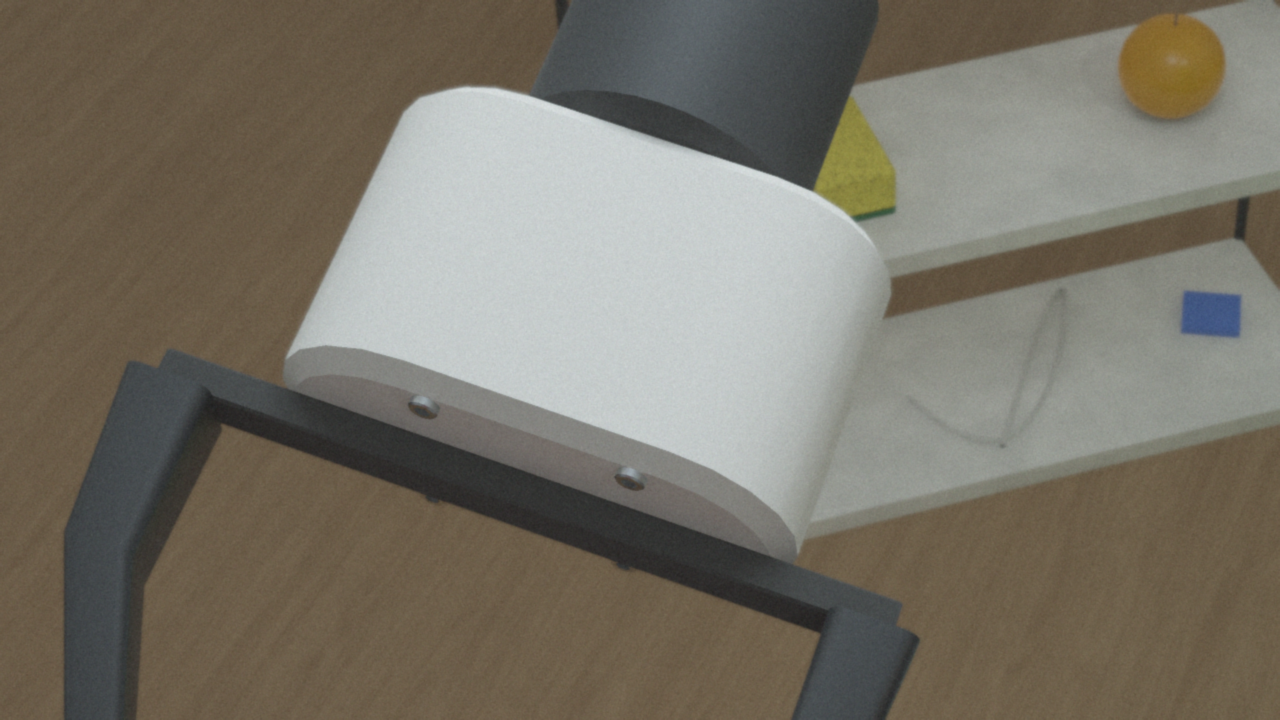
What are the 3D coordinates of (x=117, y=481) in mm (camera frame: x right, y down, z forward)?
(-81, 19, 372)

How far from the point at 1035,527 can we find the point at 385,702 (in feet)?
1.684

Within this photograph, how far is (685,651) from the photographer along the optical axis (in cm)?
177.4

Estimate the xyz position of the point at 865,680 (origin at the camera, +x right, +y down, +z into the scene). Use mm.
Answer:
(34, 48, 361)

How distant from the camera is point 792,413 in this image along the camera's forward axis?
37.1cm

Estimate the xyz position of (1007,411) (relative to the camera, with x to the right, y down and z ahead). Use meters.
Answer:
(0.294, 0.041, 1.915)

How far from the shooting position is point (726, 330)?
1.216ft

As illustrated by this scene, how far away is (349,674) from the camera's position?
1781mm

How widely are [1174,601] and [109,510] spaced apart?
149.4cm

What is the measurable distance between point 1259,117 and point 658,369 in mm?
1492

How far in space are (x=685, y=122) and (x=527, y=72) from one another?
1976 mm

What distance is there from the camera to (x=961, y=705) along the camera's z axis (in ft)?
5.635

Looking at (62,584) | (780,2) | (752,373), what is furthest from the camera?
(62,584)

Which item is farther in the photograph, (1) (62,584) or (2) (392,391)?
(1) (62,584)

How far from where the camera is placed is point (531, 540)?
73.63 inches

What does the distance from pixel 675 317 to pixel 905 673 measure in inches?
2.55

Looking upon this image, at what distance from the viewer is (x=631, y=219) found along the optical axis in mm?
378

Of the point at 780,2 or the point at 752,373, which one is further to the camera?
the point at 780,2

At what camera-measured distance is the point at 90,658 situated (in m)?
0.360

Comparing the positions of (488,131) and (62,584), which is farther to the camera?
(62,584)

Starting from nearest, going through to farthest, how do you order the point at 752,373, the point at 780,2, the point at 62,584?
the point at 752,373 → the point at 780,2 → the point at 62,584

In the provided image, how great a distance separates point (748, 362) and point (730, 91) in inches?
1.90

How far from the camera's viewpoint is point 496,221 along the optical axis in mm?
378
